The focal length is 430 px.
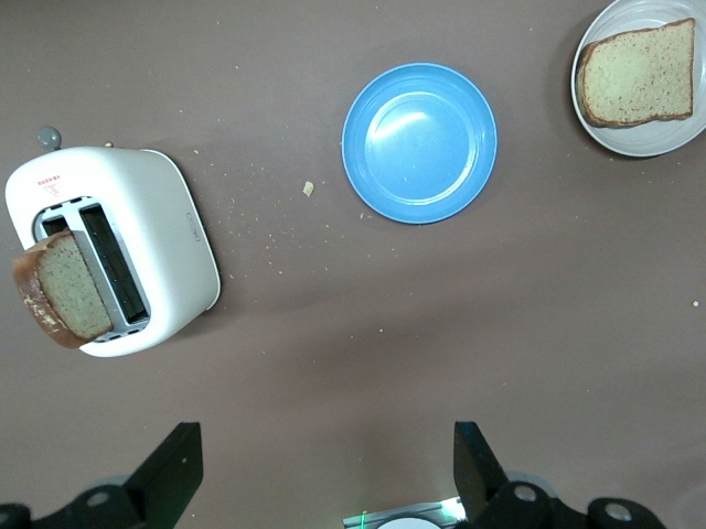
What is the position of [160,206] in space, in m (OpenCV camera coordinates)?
(-0.223, -0.071, 0.484)

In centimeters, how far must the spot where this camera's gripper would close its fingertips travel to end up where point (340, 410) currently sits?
51.4

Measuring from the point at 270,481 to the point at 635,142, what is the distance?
0.728m

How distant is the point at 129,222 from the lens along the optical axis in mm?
433

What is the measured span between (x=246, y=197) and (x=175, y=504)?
1.631 ft

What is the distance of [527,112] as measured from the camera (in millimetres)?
561

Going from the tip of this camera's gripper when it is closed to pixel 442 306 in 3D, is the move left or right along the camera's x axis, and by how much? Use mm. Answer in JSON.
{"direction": "right", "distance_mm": 135}

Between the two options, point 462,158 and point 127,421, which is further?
point 127,421

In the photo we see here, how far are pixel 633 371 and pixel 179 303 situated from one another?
64.5cm

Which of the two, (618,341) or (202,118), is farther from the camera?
(618,341)

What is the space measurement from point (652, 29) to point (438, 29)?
10.34 inches

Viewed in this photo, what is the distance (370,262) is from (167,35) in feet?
1.299

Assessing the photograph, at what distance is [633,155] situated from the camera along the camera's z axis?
0.551 meters

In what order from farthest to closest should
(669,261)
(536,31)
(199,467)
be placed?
(669,261)
(536,31)
(199,467)

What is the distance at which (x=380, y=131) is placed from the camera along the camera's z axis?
1.828 feet

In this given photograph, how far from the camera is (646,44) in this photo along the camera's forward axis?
1.724 feet

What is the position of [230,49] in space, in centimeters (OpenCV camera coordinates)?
(-16.3, -28.3, 54.6)

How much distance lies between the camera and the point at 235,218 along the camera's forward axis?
0.592 meters

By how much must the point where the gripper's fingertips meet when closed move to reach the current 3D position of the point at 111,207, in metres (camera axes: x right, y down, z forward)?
(-0.237, -0.124, 0.264)

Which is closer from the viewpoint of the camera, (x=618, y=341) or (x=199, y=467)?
(x=199, y=467)

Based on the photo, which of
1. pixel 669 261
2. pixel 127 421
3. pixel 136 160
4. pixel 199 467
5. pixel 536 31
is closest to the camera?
pixel 199 467

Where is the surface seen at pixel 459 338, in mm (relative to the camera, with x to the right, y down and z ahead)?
(151, 103, 628)

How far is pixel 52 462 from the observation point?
68.0 centimetres

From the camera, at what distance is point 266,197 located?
1.922 feet

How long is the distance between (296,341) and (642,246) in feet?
1.678

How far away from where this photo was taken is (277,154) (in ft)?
1.882

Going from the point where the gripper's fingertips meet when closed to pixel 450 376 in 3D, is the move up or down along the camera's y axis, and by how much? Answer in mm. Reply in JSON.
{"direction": "down", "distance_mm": 99}
